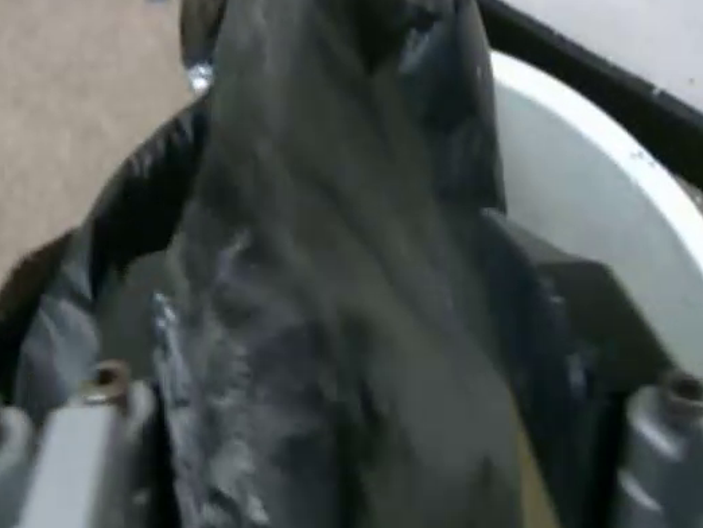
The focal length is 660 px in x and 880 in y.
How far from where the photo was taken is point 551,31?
23.20 inches

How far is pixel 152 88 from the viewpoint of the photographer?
62.6cm

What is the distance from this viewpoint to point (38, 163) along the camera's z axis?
1.998ft

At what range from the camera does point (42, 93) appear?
25.03 inches

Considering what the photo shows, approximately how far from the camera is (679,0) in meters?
0.50
